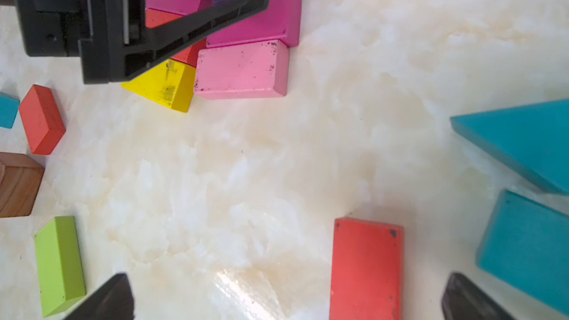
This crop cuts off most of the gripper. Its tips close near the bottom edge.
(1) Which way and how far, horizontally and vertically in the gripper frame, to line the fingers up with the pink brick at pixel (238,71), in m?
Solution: 0.030 meters left and 0.024 meters up.
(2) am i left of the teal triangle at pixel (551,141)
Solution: Yes.
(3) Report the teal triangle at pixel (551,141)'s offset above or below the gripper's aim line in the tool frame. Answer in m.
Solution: 0.034 meters up.
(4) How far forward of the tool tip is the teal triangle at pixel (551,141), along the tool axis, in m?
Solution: About 0.028 meters.
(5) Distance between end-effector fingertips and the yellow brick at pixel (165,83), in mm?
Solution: About 164 millimeters.
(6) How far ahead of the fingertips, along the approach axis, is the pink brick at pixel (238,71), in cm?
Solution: About 11.8 centimeters.
